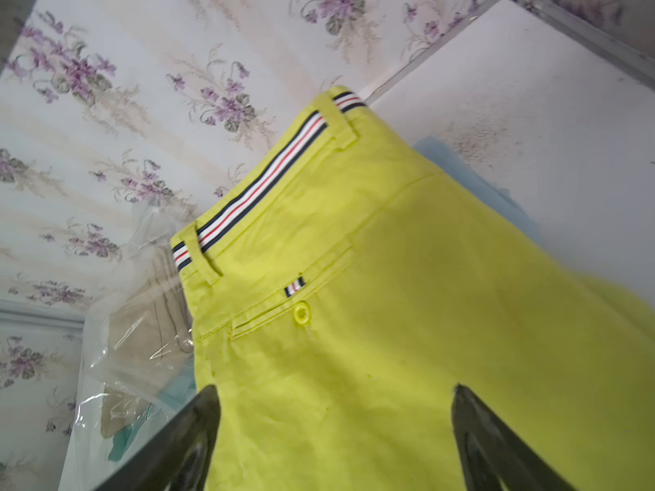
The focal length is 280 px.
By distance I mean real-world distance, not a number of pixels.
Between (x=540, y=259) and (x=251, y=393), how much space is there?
200 millimetres

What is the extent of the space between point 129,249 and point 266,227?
1.946 ft

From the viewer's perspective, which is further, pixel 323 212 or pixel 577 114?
pixel 577 114

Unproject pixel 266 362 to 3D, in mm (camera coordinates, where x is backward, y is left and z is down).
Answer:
(-205, 45, 81)

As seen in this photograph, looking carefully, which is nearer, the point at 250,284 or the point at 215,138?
the point at 250,284

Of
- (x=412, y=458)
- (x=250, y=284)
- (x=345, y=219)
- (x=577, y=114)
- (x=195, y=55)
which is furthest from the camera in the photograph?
(x=195, y=55)

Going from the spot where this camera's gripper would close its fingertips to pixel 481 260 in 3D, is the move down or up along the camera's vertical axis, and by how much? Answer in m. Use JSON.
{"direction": "up", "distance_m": 0.043}

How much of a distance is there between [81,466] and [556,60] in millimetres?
988

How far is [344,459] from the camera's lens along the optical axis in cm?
16.3

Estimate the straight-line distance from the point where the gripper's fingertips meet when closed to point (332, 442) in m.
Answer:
0.097

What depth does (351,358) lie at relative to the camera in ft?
0.584

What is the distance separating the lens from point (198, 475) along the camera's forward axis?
85 millimetres

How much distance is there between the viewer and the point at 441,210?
0.555 feet

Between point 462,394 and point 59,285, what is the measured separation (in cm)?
93.0

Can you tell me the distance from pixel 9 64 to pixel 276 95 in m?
0.345

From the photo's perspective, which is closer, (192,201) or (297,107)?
(297,107)

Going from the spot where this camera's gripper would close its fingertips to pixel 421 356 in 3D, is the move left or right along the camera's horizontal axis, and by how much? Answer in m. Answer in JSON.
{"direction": "right", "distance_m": 0.051}

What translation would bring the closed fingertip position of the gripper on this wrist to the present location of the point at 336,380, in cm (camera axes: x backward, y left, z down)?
(-8.5, -0.5, 3.2)

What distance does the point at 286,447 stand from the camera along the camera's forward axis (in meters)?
0.182

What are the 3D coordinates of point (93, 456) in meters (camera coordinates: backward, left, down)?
(-0.548, 0.462, 0.387)

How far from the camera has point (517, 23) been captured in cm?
33.8

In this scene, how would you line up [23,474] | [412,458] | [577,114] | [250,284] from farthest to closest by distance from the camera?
[23,474], [577,114], [250,284], [412,458]

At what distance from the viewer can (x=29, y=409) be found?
664 millimetres

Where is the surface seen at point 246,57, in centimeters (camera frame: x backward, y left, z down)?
(-40.8, 12.0, -26.0)

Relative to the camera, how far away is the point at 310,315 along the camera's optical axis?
0.200 m

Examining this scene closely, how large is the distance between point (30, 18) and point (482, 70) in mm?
555

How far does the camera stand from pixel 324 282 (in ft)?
0.652
